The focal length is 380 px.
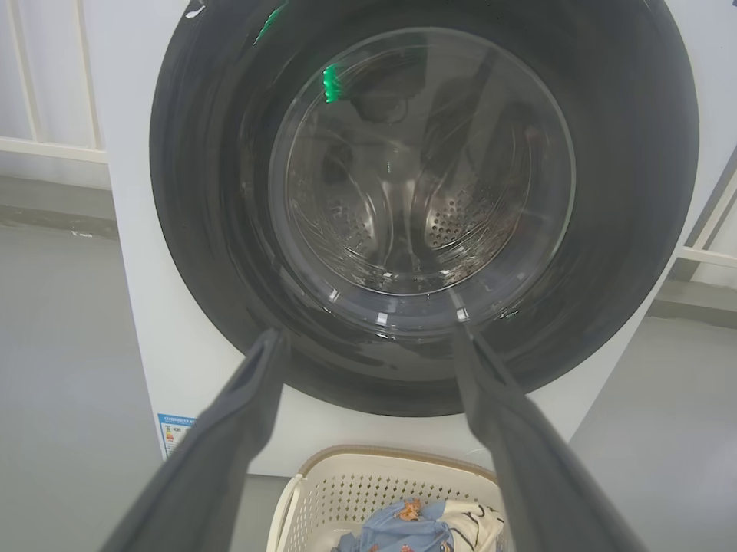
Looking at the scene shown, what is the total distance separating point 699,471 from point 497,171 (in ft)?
2.705

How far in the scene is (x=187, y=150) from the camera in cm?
33.6

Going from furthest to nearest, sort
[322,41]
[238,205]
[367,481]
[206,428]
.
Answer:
1. [367,481]
2. [238,205]
3. [322,41]
4. [206,428]

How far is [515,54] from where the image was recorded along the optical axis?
1.027 feet

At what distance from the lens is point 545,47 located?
30.5 centimetres

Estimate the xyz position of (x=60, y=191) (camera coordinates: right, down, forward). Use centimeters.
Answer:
(-110.9, -30.5, 138.0)

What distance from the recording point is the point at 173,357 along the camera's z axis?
467mm

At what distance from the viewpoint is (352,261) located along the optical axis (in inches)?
17.82

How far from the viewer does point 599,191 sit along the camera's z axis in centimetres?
35.1

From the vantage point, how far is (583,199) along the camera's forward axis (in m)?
0.360

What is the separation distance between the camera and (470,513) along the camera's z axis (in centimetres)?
41.9

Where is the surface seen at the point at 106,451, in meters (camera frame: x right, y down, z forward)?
(-0.424, 0.284, 0.599)

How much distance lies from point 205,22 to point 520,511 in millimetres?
362

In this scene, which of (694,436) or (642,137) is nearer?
(642,137)

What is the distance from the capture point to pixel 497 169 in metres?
0.397

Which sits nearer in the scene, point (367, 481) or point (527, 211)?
point (527, 211)

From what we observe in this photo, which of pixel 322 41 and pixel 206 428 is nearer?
pixel 206 428

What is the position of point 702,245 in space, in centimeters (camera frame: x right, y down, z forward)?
(127.6, -11.8, 138.5)

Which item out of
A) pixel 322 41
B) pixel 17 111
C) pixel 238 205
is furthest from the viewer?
pixel 17 111

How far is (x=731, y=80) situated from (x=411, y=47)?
0.981 ft

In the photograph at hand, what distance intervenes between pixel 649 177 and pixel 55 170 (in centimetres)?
177.4

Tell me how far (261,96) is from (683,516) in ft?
3.069

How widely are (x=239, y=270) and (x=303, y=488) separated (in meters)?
0.287
